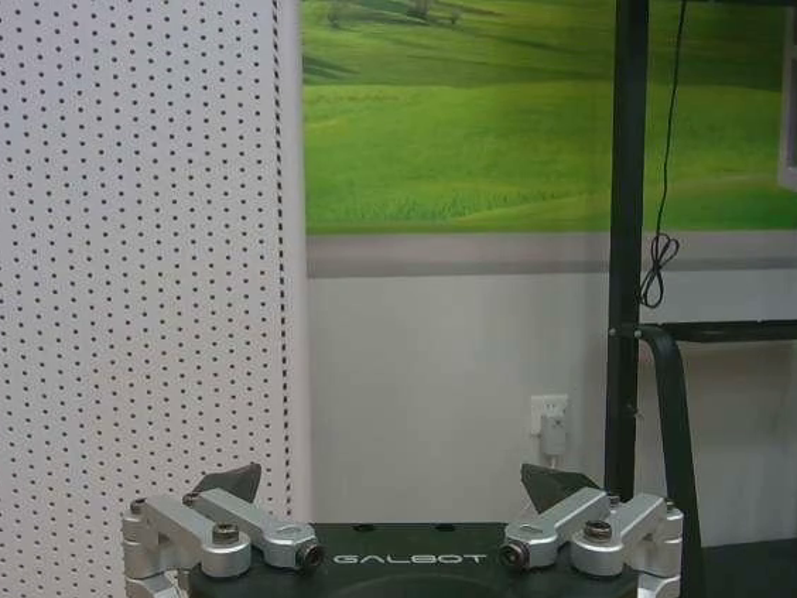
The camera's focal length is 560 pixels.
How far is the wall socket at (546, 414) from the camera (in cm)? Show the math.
Real span ≈ 7.8 cm
Endpoints: (530, 414), (567, 414)
Span in pixels = 567 − 530 = 37 px
Distance from the camera = focal length × real span ÷ span in pixels = 560 × 7.8 ÷ 37 = 118.1 cm
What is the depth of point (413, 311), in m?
1.141
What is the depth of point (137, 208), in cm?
55.8
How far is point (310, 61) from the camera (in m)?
1.039
